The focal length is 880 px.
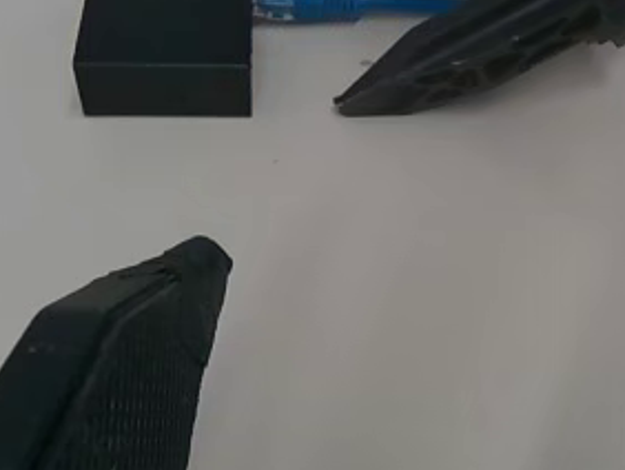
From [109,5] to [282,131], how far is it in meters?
0.06

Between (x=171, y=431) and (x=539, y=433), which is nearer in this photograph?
(x=171, y=431)

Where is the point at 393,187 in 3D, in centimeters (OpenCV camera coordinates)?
(2.1, -1.2, 22.4)

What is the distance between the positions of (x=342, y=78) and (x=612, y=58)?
0.08 metres

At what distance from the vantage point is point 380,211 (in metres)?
0.22

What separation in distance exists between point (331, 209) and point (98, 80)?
6.8 cm

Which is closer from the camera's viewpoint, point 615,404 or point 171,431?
point 171,431

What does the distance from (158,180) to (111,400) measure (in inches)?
6.04

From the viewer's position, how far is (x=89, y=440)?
71 millimetres

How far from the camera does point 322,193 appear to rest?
22.2cm

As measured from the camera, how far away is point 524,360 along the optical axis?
19.6cm

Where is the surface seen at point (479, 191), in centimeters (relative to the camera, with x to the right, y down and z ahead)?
(4.3, -1.1, 22.3)

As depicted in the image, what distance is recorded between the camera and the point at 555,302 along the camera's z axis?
204 millimetres

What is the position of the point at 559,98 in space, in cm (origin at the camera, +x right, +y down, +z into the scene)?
(7.1, -3.9, 24.3)

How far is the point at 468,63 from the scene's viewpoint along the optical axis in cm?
22.3

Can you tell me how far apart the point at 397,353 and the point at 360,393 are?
13 mm

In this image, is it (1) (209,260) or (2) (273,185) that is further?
(2) (273,185)

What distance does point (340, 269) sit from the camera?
0.687 feet

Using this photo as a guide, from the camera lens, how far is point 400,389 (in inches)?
7.56

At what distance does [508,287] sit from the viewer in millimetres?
207
